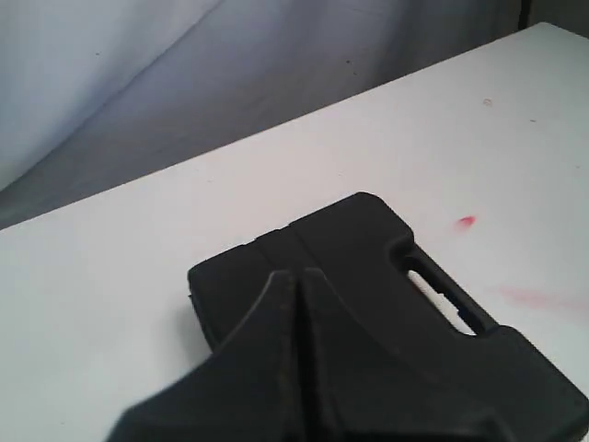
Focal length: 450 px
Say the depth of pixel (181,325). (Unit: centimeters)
Approximately 44.7cm.
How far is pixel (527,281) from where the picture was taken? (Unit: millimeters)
Approximately 448mm.
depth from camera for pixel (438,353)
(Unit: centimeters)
Approximately 34.1cm.
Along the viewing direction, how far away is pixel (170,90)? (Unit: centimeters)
Approximately 84.6cm.
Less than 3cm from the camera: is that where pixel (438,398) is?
No.
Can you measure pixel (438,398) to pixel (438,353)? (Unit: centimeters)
Approximately 30.7cm.
